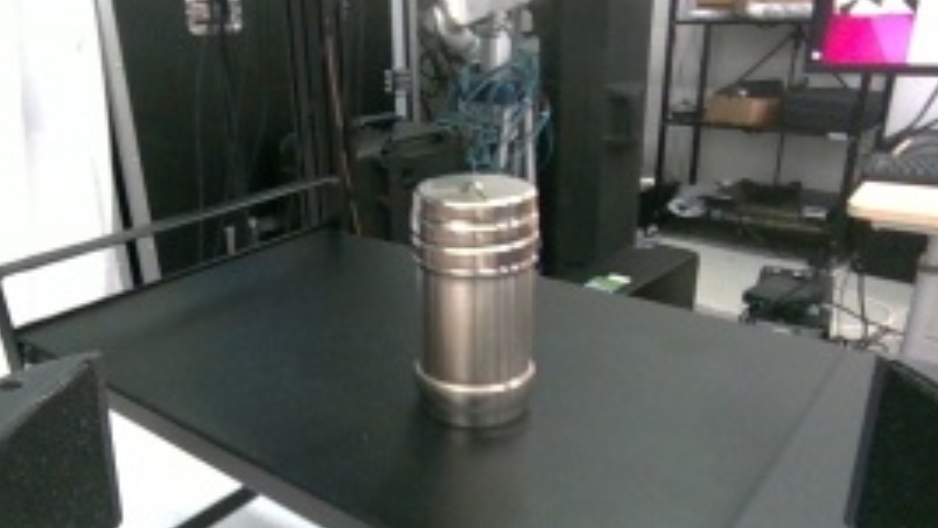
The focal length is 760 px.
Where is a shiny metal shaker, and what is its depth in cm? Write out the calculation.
Location: (474, 218)
Edges: (421, 300), (533, 300)
Apparent size = 533 - 421 = 112 px
Actual size ≈ 3.7 cm
Distance from the camera = focal length · actual size / apparent size = 760 · 3.7 / 112 = 25.1 cm
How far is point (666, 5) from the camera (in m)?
2.873
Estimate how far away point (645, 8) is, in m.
2.293
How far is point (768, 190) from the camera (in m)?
2.867
